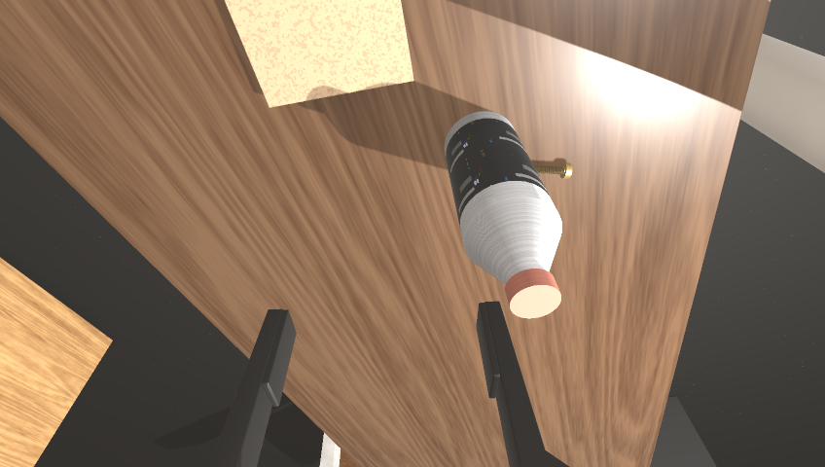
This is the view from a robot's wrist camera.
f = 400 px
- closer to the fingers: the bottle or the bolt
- The bottle.
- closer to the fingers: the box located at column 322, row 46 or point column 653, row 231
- The box.
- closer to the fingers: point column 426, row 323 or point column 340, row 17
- Point column 340, row 17.
